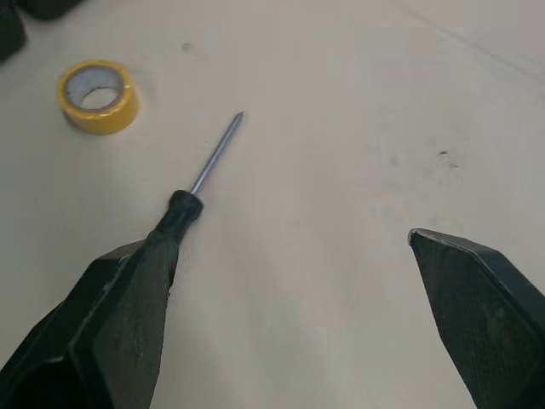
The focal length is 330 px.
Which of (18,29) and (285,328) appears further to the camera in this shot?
(18,29)

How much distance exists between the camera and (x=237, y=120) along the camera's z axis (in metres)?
0.22

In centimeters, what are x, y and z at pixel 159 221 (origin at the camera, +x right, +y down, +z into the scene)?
(-6.6, 0.9, 19.7)

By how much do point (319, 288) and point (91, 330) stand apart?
148 mm

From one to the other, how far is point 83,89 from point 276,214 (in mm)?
153

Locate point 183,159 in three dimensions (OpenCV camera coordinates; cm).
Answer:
(-5.6, -3.0, 21.4)

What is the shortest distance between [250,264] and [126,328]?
13.2cm

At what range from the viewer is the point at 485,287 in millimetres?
67

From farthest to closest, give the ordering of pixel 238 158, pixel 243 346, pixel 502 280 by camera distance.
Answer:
pixel 238 158 > pixel 243 346 > pixel 502 280

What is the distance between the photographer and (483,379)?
0.222 feet

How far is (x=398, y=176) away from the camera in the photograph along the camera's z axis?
0.23 meters

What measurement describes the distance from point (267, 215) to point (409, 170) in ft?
0.34

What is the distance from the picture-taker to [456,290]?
78mm

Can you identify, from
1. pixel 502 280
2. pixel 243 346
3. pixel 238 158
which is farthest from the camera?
pixel 238 158

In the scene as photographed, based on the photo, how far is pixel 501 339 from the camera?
0.206 ft

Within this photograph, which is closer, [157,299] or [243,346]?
[157,299]

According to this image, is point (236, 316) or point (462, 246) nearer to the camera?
point (462, 246)

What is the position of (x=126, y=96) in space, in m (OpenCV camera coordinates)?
(-0.092, -0.069, 0.211)

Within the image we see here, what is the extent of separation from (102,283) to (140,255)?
0.039 feet

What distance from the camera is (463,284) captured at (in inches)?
2.93

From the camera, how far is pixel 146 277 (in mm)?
76

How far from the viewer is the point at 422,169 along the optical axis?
0.23 meters

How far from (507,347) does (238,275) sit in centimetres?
14.5
